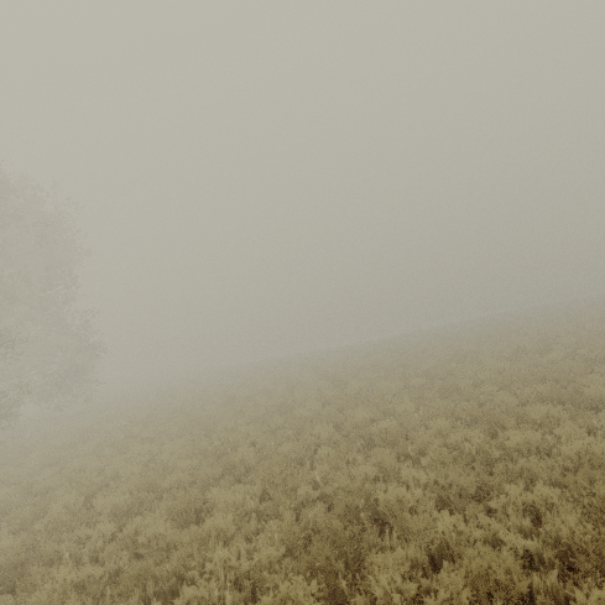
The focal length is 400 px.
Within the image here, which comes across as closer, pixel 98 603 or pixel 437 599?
pixel 437 599

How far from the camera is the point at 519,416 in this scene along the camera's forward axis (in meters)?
8.55

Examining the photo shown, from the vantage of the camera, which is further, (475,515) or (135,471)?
(135,471)

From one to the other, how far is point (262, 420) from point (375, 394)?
4.25 m

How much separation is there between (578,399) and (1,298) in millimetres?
24531

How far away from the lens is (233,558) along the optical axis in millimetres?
5129

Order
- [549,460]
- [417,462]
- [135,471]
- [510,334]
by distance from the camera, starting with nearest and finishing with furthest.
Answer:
[549,460], [417,462], [135,471], [510,334]

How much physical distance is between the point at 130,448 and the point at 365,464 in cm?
844

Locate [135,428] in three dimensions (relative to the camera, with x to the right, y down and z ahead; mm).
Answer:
(-6687, 5113, 16389)

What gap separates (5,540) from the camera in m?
7.52

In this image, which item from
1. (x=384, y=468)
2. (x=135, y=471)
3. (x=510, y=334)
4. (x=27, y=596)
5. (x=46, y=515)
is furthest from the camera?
(x=510, y=334)

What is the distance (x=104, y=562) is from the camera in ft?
21.6

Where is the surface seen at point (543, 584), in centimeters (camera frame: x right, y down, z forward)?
(241, 282, 386)

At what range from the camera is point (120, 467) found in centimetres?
1099

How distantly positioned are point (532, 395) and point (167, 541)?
346 inches

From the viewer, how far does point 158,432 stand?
1557 cm

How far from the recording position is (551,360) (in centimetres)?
1416

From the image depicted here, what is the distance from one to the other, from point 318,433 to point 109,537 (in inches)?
218

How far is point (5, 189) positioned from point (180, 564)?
21.8 metres

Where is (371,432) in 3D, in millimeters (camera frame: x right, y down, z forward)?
(1738, 3226, 9744)

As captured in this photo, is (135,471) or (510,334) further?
(510,334)

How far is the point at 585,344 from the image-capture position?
1427 cm

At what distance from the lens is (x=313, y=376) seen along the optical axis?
21956 millimetres
